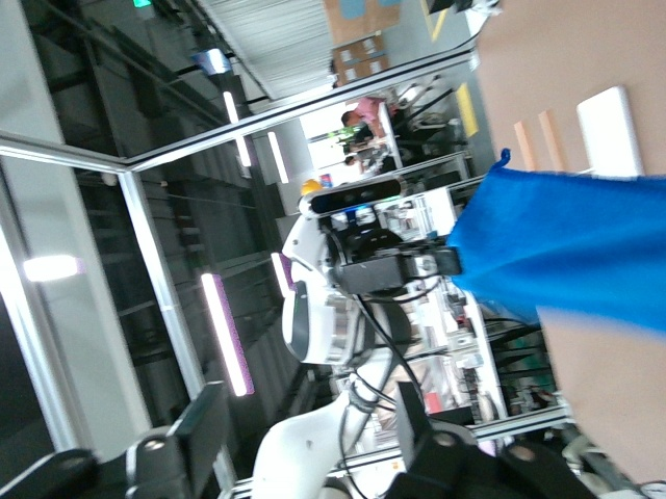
Q1. Determine whether the point at (502, 21) is located at a distance greater than 1900 millimetres from the camera. Return a boolean.
A1. false

Q2. Depth estimate for the point at (350, 357), please. (in mm)
A2. 465 millimetres

Q3. Which is nearest the camera out of the point at (620, 110) and the point at (361, 217)?
A3. the point at (361, 217)

Q4. How far away does the point at (620, 429) sit from the point where this was shot (mm)?
A4. 958 millimetres

